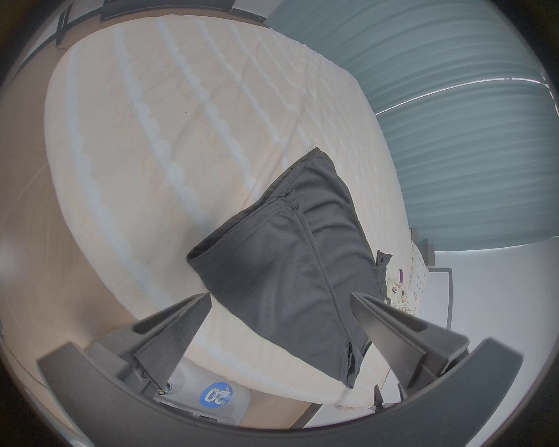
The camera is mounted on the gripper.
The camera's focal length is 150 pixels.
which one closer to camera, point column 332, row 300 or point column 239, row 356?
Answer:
It looks like point column 239, row 356 is nearer.
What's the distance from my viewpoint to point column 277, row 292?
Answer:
I'd estimate 18.0 centimetres.
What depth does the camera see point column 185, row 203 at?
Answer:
Approximately 13.2 centimetres.
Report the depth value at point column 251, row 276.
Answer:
I'd say 15.9 centimetres.
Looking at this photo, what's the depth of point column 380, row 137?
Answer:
The camera is 78.8 centimetres from point column 380, row 137.
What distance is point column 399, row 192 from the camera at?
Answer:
92.5 centimetres or so.
